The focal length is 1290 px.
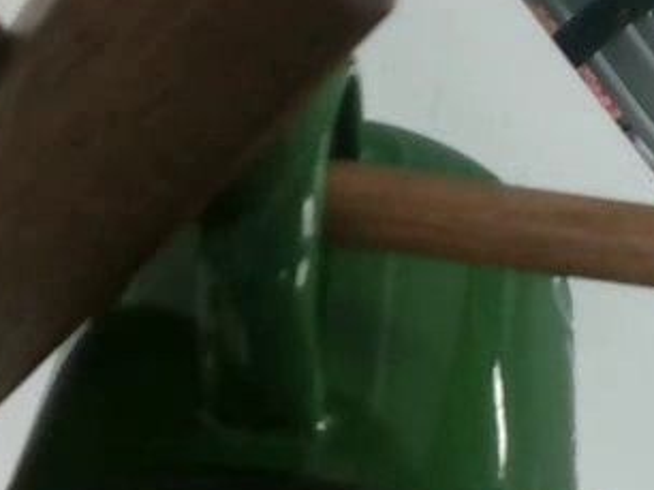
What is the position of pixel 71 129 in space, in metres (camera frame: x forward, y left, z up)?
(0.120, 0.023, 0.011)

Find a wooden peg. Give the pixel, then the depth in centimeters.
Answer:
(537,225), 13.0 centimeters

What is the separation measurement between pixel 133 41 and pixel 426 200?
0.118ft

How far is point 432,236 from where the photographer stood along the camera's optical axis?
130 mm

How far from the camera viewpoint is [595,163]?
25.53 inches

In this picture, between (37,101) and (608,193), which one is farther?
(608,193)

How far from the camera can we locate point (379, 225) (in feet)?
0.427

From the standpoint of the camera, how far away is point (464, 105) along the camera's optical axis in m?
0.614

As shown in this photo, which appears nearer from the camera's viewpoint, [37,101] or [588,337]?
[37,101]

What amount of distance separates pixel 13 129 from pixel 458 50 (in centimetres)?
52.4

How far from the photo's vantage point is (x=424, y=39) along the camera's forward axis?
62.0cm

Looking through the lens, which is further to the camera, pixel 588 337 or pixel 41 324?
pixel 588 337

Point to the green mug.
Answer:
(473, 381)

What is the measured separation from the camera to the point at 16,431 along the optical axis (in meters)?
0.422

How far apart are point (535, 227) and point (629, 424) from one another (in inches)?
18.37

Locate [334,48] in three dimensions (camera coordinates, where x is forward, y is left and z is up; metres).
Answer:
(0.106, -0.001, 0.016)

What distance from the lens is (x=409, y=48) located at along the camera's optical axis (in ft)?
2.008

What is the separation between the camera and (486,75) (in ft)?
2.078

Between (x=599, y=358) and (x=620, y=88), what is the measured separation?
1.046 feet
